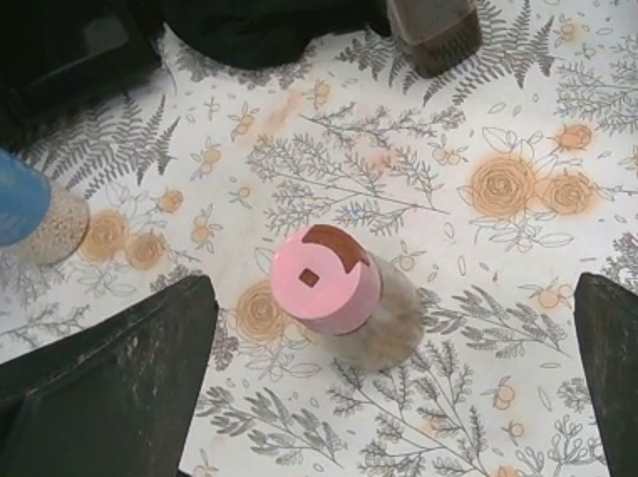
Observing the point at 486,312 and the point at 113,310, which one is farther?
the point at 113,310

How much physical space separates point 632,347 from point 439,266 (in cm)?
29.8

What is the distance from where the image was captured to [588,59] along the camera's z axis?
1.356 feet

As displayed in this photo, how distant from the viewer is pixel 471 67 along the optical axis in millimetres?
442

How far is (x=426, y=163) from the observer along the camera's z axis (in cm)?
43.0

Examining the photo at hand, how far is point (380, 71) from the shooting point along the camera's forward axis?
467mm

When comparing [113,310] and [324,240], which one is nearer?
[324,240]

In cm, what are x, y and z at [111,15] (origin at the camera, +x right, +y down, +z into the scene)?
(-17.3, -18.8, 56.7)

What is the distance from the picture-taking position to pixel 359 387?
39.7 cm

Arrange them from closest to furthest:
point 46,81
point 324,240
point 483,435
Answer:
point 324,240 → point 483,435 → point 46,81

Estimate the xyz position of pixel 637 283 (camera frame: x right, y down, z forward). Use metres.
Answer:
(0.182, 0.026, 0.358)

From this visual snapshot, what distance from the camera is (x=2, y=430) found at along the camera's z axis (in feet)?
0.25

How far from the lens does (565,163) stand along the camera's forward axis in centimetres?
39.6

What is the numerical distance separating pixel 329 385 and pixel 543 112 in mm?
220

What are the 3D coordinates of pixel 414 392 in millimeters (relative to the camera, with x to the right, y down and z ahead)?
(56, 90, 384)

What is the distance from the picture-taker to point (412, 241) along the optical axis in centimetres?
41.5

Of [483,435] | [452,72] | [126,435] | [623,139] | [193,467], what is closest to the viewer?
[126,435]

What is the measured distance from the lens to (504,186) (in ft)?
1.33

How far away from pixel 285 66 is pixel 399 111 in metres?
0.10

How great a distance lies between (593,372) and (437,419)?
0.26 metres

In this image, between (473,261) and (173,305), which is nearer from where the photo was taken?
(173,305)

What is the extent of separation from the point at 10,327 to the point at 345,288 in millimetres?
307

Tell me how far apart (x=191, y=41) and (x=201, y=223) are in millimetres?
148
